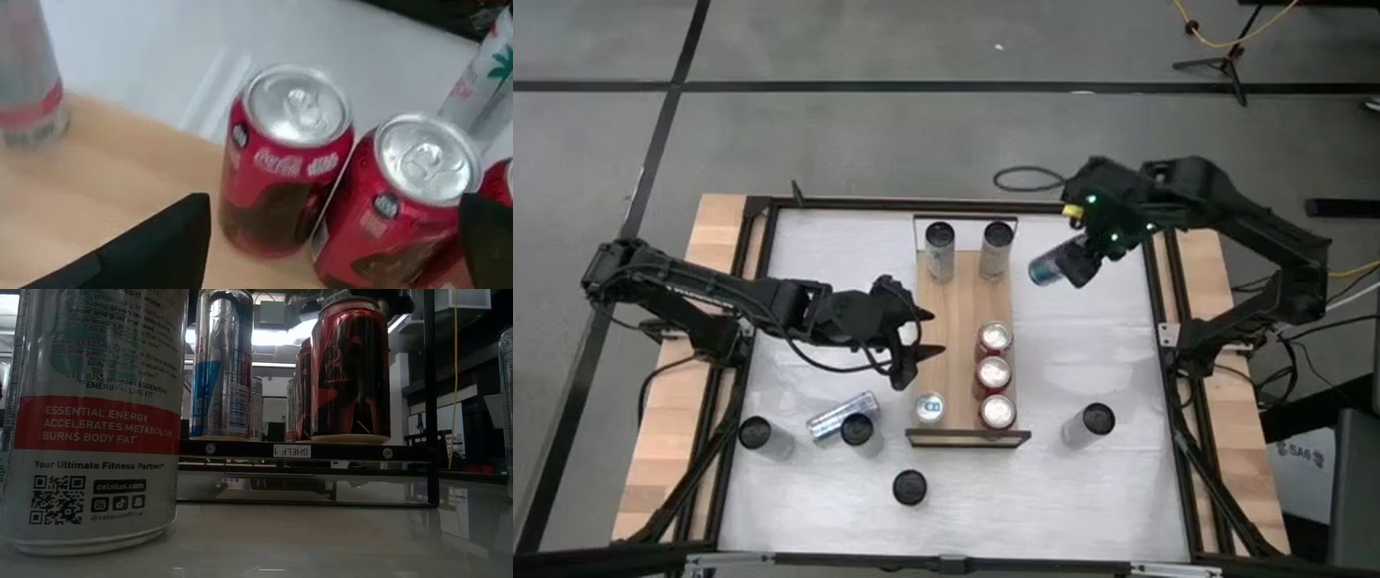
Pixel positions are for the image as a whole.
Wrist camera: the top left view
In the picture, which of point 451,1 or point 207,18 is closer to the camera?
point 207,18

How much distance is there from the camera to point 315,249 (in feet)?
0.954

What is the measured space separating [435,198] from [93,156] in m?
0.236

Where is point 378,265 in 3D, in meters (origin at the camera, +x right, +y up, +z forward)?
(0.064, -0.063, 0.241)

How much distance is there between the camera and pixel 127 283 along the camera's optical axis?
0.218 ft

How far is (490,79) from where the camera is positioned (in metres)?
0.349

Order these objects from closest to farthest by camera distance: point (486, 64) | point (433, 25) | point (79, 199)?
point (79, 199) < point (486, 64) < point (433, 25)

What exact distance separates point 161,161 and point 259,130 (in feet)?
0.470

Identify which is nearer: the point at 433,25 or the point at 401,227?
the point at 401,227

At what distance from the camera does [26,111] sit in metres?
0.304

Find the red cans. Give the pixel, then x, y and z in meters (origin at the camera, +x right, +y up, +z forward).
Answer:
(378,205), at (0.057, -0.028, 0.213)

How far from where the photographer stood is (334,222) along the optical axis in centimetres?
25.4

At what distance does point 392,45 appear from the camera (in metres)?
0.530

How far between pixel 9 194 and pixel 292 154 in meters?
0.202

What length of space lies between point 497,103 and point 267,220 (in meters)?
0.223

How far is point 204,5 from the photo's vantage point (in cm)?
52.7

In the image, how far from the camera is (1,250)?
0.951 feet

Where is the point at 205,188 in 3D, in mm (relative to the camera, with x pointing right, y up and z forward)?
(-35, -31, 333)
